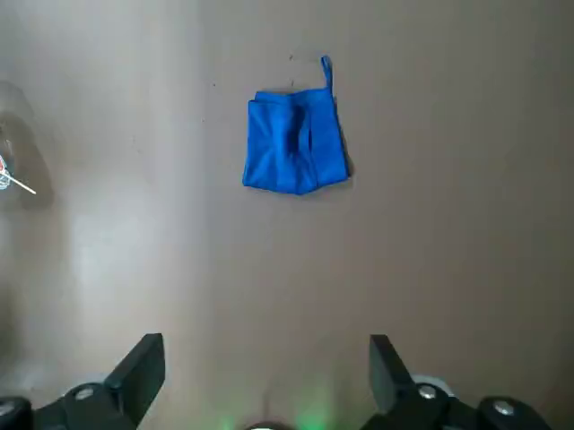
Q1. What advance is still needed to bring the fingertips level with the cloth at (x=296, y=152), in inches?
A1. The axial distance from the jaws to the cloth at (x=296, y=152) is 15.4in.

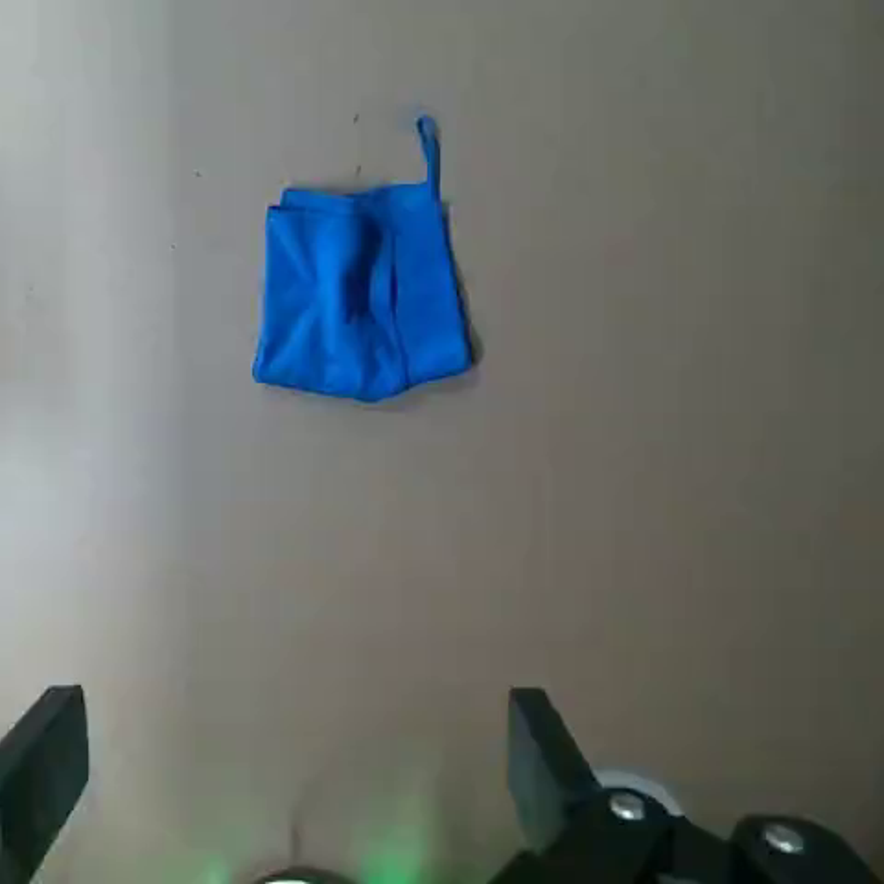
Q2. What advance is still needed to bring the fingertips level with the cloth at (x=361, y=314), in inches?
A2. The axial distance from the jaws to the cloth at (x=361, y=314) is 15.4in.

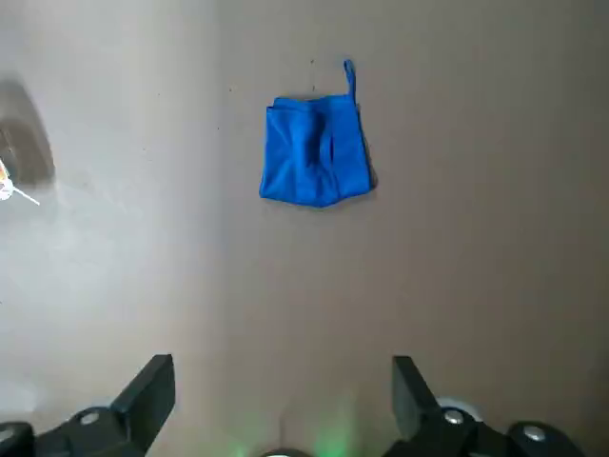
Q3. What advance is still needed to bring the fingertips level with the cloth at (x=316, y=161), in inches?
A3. The axial distance from the jaws to the cloth at (x=316, y=161) is 15.4in.

